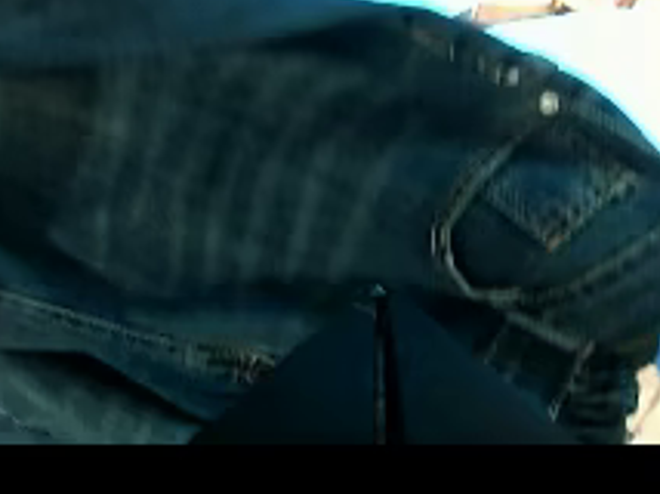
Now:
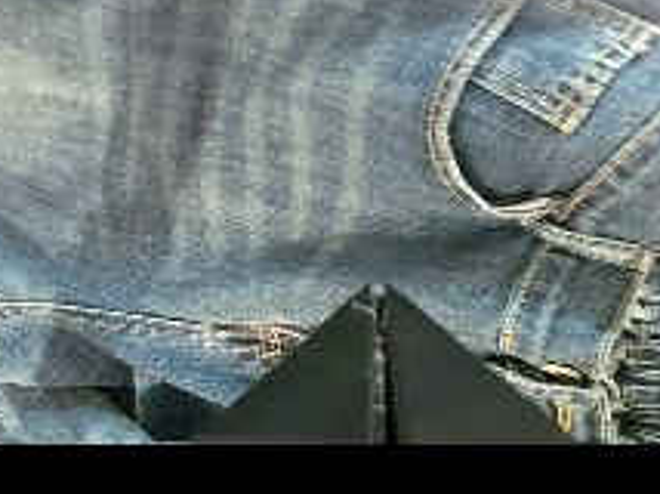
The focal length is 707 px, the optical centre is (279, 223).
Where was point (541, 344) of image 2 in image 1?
hidden
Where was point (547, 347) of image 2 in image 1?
hidden
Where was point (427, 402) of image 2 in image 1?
on the gripper
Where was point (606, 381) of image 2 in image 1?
hidden
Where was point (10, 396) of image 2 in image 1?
out of view
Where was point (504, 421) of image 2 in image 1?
on the gripper
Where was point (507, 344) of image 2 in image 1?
hidden
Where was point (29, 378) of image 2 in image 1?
out of view
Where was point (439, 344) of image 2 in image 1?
on the gripper
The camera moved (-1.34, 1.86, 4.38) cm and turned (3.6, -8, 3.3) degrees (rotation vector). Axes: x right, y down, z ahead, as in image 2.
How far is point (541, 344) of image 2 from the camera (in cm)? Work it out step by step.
Match in image 1: hidden, so can't triangulate
Depth by eye: about 30.2 cm
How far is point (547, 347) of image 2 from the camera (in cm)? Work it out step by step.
Match in image 1: hidden, so can't triangulate
Depth by eye: about 30.1 cm
